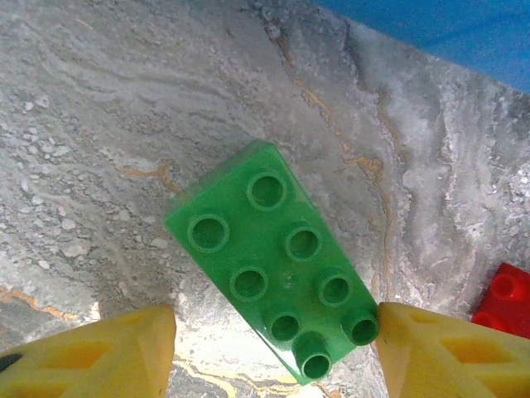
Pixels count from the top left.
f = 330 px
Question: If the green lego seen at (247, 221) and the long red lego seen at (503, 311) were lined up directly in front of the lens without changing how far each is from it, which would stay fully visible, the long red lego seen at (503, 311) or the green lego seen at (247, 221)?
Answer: The green lego

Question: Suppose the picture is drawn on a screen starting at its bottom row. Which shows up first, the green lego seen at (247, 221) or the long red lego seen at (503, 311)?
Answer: The long red lego

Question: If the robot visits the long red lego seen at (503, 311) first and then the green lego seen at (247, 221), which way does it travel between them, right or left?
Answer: Left

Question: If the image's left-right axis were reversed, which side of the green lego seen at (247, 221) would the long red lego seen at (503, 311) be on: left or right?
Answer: Left

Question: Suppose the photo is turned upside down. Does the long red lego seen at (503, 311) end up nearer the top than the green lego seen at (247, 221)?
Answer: Yes

